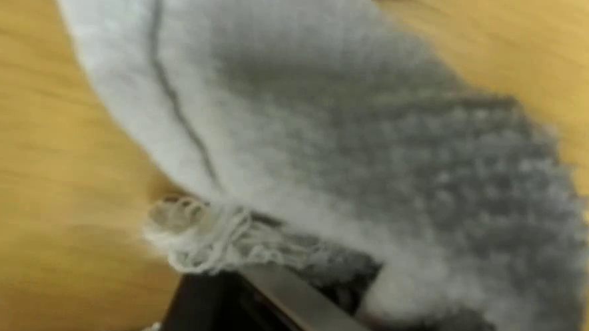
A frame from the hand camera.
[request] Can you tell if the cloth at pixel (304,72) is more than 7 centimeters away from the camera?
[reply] Yes.
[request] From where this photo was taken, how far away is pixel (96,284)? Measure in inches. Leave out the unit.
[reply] 5.5
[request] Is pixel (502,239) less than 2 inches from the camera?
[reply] No.
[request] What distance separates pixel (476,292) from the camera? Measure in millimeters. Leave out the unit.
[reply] 86
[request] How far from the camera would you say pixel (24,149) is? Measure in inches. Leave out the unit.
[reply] 4.8
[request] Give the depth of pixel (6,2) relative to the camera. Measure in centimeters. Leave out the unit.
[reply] 10.8
